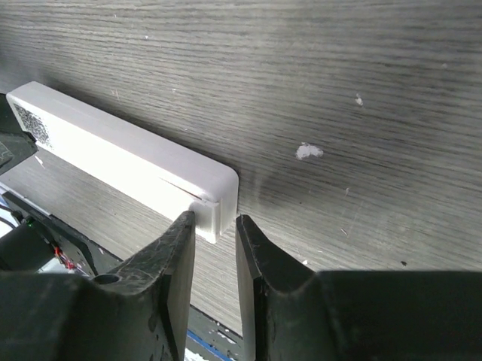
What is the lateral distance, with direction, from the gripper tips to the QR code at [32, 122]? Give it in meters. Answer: 0.108m to the left
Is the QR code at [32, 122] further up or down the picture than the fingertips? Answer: up
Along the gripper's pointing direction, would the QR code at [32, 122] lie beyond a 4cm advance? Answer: yes
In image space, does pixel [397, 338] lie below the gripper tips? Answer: yes
